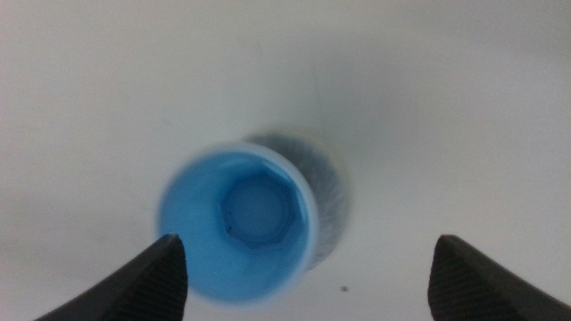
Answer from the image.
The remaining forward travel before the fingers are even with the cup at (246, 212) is 12.4 centimeters.
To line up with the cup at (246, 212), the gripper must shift left.
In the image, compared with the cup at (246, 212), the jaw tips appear lower.
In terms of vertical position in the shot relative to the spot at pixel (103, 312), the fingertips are further up.
